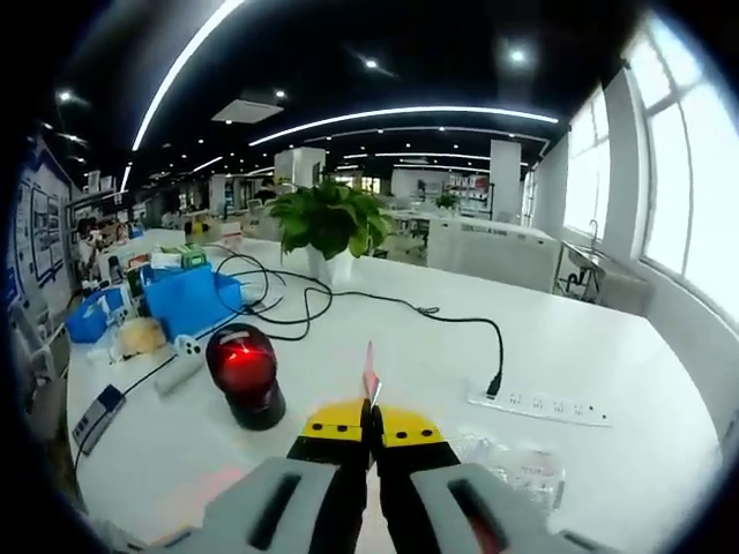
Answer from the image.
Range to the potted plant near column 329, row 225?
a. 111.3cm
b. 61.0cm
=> b
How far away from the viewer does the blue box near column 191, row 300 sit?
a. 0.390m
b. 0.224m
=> a
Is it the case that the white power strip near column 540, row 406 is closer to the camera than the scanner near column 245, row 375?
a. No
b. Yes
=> a
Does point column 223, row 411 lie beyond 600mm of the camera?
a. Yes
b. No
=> b
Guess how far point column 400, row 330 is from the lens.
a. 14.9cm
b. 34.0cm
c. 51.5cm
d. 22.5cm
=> c
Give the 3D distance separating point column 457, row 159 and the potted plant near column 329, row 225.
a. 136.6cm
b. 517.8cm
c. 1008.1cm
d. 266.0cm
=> b
